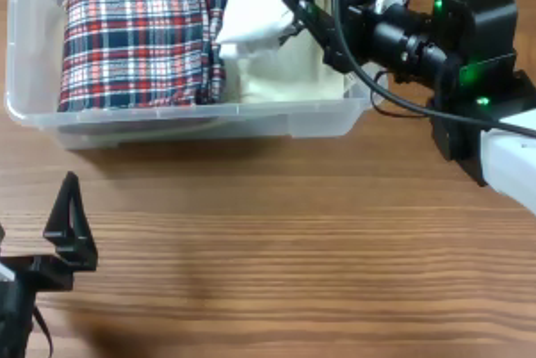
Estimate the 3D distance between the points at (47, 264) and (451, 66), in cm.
38.0
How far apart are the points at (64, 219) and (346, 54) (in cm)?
28.3
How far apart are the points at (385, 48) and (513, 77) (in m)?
0.112
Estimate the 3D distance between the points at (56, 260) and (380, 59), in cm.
34.1
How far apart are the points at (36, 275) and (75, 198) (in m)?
0.082
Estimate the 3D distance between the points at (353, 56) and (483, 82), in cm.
11.7
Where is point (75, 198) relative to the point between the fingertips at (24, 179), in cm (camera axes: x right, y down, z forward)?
5.2, 1.7, -1.8
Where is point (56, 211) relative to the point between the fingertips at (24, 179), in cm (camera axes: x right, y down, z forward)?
4.2, 2.6, -5.3
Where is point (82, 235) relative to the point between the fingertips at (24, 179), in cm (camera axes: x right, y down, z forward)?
5.9, 5.1, -2.2
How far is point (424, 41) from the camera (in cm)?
70.0
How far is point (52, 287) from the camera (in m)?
0.722
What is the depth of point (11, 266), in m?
0.679
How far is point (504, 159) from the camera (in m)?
0.605
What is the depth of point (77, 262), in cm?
71.9
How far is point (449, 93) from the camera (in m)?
0.671
